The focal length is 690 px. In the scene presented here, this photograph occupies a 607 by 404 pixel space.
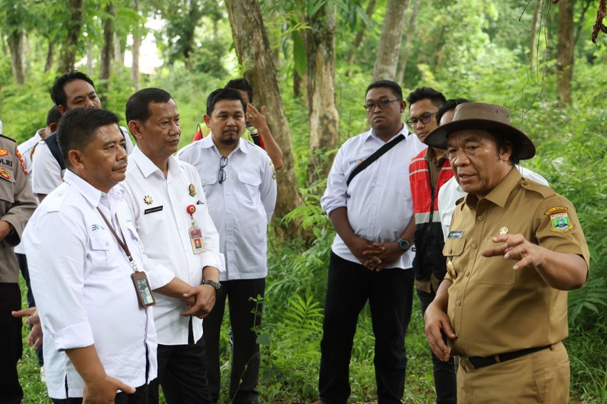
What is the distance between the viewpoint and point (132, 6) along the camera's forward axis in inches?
862

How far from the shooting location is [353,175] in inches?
198

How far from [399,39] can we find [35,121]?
9.20 meters

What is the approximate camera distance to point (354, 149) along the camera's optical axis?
509 centimetres

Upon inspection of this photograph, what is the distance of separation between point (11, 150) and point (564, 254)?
3.39m

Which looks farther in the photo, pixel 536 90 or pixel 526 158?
pixel 536 90

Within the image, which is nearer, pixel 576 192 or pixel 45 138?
pixel 45 138

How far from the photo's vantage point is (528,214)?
106 inches

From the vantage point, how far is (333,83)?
898 centimetres

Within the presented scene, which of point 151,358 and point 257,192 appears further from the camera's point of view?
point 257,192

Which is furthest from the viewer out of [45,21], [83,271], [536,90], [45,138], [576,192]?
[45,21]

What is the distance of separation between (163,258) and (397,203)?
73.9 inches

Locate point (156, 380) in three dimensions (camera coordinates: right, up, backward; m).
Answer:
(-0.74, -0.90, -3.43)

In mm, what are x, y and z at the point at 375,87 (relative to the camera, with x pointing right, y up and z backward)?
(514, 814, -4916)

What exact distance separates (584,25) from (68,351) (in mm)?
20190

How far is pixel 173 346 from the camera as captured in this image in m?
3.54

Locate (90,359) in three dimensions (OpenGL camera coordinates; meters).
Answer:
(-0.81, -0.60, -2.60)

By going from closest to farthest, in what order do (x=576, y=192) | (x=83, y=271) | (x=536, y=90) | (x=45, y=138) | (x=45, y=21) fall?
(x=83, y=271), (x=45, y=138), (x=576, y=192), (x=536, y=90), (x=45, y=21)

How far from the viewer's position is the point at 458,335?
2867 mm

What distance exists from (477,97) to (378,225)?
8935 mm

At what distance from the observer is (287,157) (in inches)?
306

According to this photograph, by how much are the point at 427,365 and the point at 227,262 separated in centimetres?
212

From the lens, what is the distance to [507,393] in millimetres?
2672
